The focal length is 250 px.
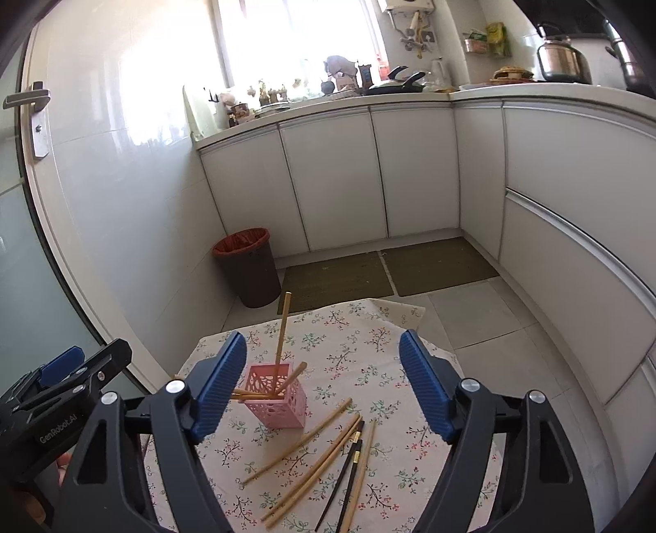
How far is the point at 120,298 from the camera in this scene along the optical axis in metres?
0.514

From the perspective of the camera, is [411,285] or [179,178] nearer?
[179,178]

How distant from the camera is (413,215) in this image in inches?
46.65

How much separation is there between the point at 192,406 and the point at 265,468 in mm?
351

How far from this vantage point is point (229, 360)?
0.323 ft

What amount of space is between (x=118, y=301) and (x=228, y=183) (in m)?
0.780

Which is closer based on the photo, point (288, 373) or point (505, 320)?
point (288, 373)

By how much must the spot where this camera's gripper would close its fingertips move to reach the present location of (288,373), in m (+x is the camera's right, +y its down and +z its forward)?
(-0.054, 0.116, 0.225)

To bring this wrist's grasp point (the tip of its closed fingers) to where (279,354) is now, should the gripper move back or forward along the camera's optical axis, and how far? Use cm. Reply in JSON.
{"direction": "forward", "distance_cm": 23.6}

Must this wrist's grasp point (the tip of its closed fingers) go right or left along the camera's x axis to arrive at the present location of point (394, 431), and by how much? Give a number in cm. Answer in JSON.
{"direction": "right", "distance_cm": 10.8}

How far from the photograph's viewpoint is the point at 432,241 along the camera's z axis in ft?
4.224

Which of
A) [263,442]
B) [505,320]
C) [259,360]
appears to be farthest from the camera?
[505,320]

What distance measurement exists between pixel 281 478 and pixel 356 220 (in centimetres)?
110.0

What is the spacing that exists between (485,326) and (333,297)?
24.83 inches

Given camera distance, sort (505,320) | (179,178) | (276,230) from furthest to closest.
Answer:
(276,230)
(179,178)
(505,320)

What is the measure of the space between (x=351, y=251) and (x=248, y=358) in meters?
0.909

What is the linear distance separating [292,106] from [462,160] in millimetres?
1052

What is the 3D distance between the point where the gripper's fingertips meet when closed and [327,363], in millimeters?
371

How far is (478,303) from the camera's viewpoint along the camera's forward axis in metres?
0.843

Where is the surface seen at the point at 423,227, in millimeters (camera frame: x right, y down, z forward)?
(514, -223, 1222)

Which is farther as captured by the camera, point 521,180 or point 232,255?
point 232,255

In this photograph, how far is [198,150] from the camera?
99.6cm

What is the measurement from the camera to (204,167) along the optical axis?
1046 mm

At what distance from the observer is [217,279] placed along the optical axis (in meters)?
1.089

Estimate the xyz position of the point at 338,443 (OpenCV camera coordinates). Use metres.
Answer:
(0.022, 0.266, 0.325)

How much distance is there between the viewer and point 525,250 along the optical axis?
673 millimetres

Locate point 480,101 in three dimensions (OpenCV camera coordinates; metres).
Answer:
(0.593, -0.642, 0.656)
